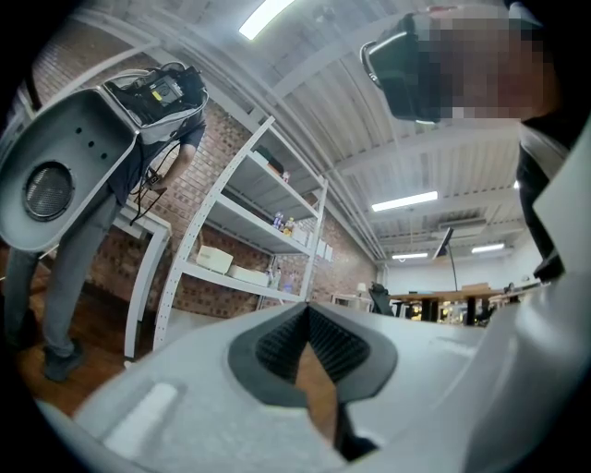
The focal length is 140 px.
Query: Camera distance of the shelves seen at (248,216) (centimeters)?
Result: Estimated at 84.3 cm.
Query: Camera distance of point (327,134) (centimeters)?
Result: Estimated at 194.3 cm.
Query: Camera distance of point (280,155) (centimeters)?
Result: Estimated at 132.3 cm.
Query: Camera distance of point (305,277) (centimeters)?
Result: Estimated at 119.5 cm.
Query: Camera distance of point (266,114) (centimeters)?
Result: Estimated at 148.1 cm.
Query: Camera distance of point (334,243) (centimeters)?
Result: Estimated at 274.3 cm.
